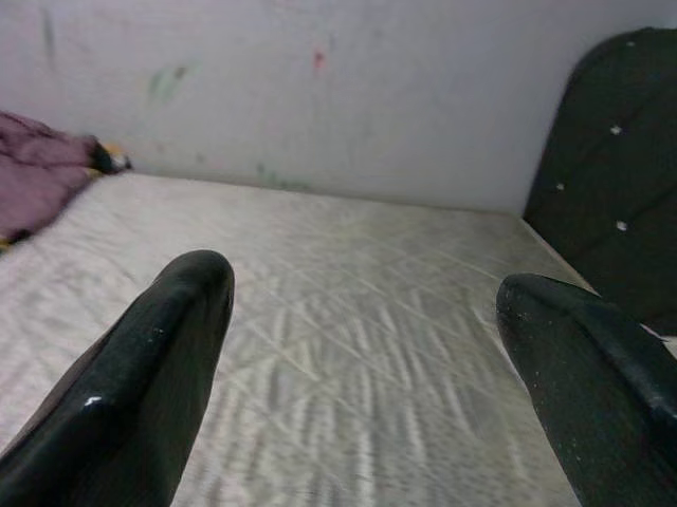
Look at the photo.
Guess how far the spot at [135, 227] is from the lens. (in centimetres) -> Around 100.4 cm
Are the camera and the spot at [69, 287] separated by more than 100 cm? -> No
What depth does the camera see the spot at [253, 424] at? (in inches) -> Around 22.3 in
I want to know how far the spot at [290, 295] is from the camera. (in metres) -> Around 0.837 m
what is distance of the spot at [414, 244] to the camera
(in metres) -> Around 1.108 m
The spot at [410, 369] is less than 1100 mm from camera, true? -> Yes
